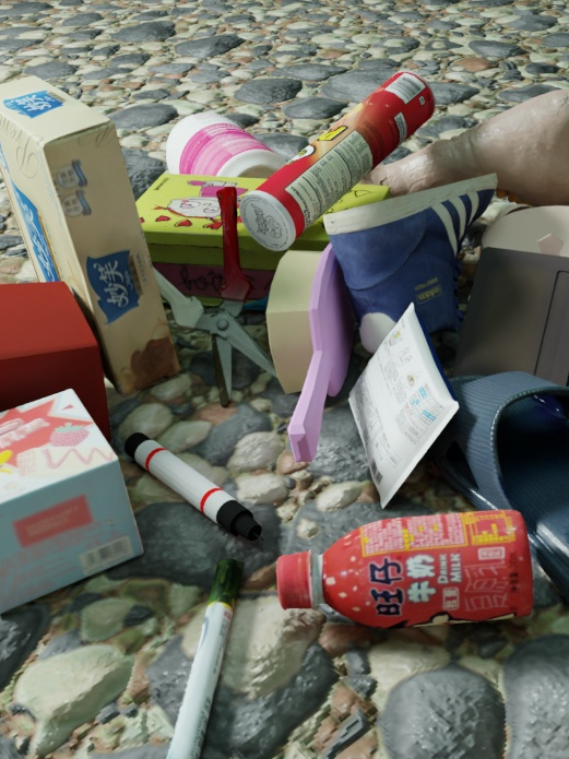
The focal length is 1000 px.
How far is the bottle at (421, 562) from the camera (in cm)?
55.5
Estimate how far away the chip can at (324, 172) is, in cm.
83.9
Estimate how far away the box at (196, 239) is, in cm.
88.6
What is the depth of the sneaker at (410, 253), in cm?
81.2
